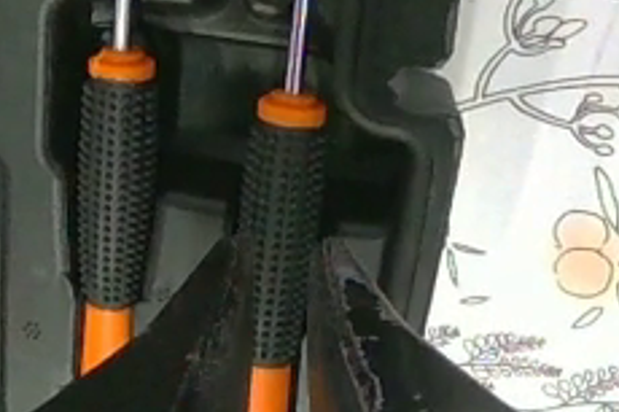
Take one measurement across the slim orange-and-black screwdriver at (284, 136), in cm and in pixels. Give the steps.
True size ≈ 1.1 cm
Endpoints: (252, 135), (325, 139)
Size in the image = sqrt((325 - 252)^2 + (139 - 135)^2) = 73 px
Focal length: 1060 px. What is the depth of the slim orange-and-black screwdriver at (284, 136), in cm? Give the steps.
Depth = focal length * true size / size in the image = 1060 * 1.1 / 73 = 16.0 cm
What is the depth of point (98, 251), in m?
0.182
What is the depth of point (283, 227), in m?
0.168
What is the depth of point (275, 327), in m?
0.174
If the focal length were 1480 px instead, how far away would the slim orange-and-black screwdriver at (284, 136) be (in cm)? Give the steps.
Depth = focal length * true size / size in the image = 1480 * 1.1 / 73 = 22.3 cm
